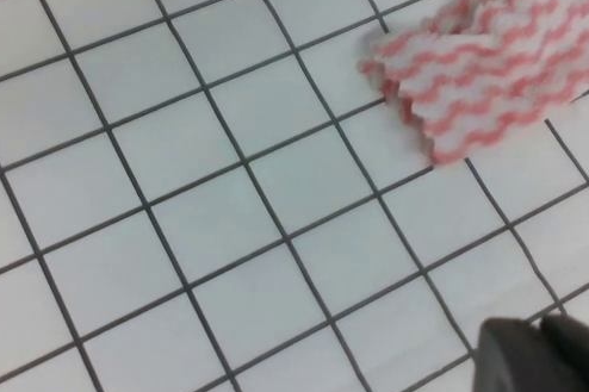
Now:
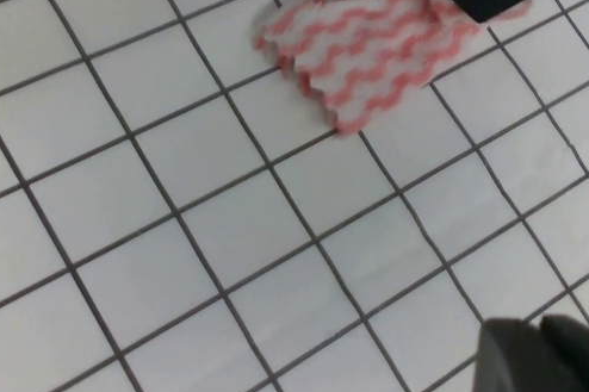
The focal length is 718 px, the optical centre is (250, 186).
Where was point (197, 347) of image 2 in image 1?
[305, 372]
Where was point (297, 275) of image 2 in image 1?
[404, 306]
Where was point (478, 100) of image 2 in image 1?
out of view
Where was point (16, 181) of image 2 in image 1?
[137, 203]
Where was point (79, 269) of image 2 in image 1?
[194, 290]
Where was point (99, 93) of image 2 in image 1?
[216, 121]
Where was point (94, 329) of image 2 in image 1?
[207, 348]
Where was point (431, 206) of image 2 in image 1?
[542, 241]
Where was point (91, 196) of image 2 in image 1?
[206, 219]
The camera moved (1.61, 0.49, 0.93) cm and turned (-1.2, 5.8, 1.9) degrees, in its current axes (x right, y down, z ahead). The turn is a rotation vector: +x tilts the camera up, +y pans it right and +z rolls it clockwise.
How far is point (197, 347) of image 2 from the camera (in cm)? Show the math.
In image 1: (305, 372)
Lens distortion: small
Without the rotation = (305, 372) rotated by (1.2, -5.8, -1.9) degrees = (238, 355)
Shift in x = 238 - 197 = 41 px
Pixels from centre = 238 - 250 = -12 px
Depth = (focal length × move right - pixels from centre × move ahead) / shift = (718 × 1.61 - (-12) × 0.93) / 41 = (1155.98 - (-11.16)) / 41 = 1167.14 / 41 = 28.5 cm
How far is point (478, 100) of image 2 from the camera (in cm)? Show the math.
In image 1: out of view, so can't triangulate
Depth by eye ≈ 36.1 cm
